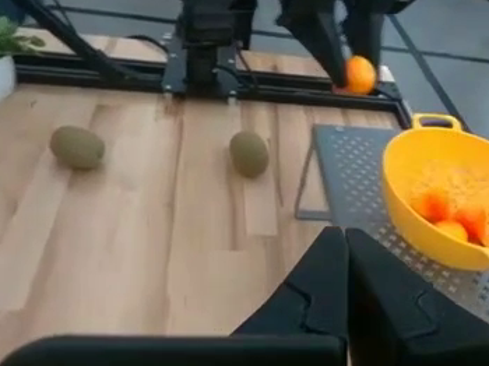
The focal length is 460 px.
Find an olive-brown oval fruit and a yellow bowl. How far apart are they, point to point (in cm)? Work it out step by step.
Olive-brown oval fruit: at (76, 144), depth ≈ 59.1 cm
Yellow bowl: at (439, 143), depth ≈ 44.8 cm
Offset across the image ≈ 43.2 cm
Depth offset = 59.1 - 44.8 = 14.3 cm
Total distance = √(offset across the image² + depth offset²) = √(43.2² + 14.3²) = 45.5 cm
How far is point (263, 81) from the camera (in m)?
0.854
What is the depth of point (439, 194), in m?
0.432
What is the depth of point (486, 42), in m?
3.616
